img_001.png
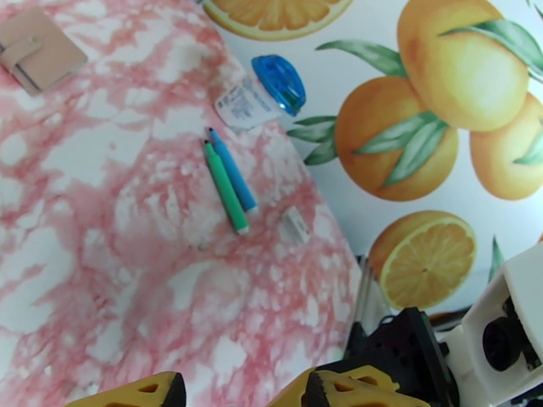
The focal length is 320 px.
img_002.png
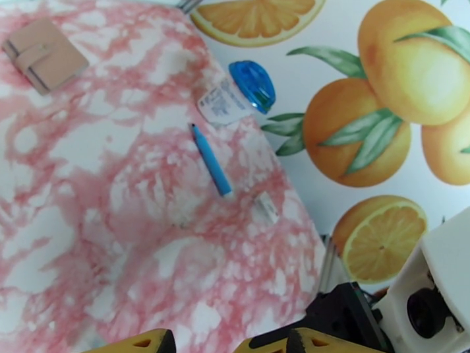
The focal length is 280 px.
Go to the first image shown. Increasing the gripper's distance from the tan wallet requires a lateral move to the right.
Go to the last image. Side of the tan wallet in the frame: left.
